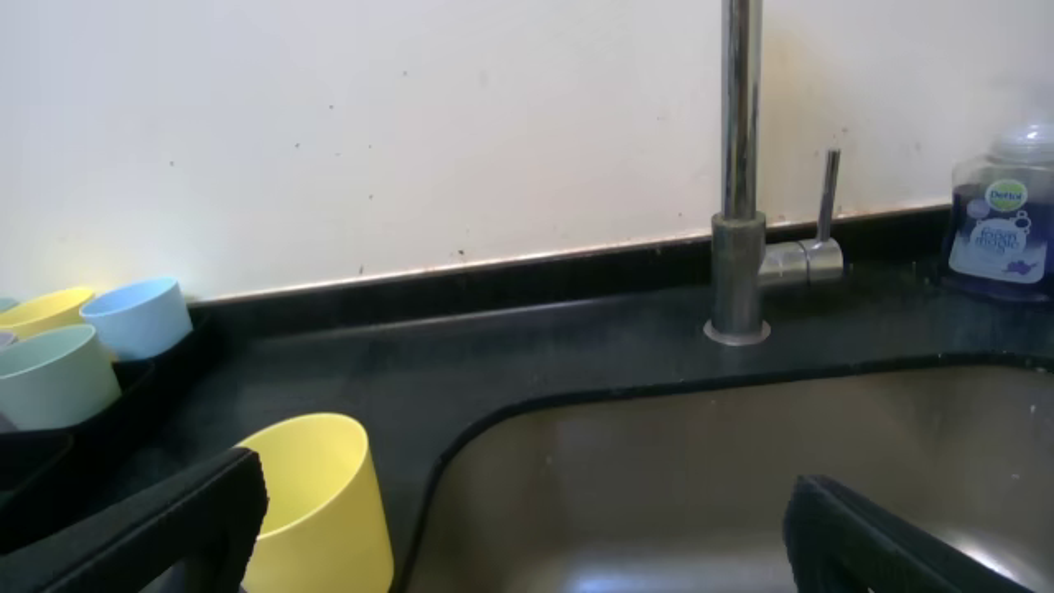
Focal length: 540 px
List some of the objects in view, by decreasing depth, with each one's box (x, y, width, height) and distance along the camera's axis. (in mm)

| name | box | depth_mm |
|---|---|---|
| yellow cup | [0, 287, 94, 52] | 484 |
| light blue cup | [81, 278, 112, 83] | 453 |
| metal sink | [407, 367, 647, 226] | 405 |
| soap bottle | [942, 124, 112, 177] | 382 |
| light green cup | [0, 325, 120, 105] | 381 |
| metal faucet | [705, 0, 138, 346] | 371 |
| black tray | [0, 315, 222, 238] | 333 |
| yellow cup | [237, 413, 157, 180] | 217 |

